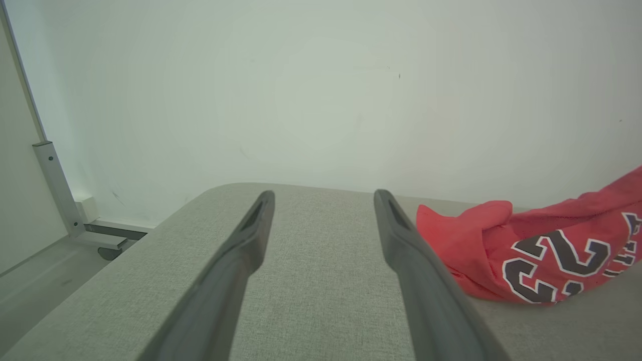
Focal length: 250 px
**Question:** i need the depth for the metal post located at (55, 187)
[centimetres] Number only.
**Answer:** 69.7

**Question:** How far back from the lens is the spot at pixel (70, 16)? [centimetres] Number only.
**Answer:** 61.8

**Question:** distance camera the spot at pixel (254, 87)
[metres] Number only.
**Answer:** 0.635

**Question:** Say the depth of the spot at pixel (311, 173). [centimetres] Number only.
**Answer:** 70.2

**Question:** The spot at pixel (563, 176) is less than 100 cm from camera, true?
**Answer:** Yes.

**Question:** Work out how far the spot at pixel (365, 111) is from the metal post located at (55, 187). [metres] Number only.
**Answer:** 0.938

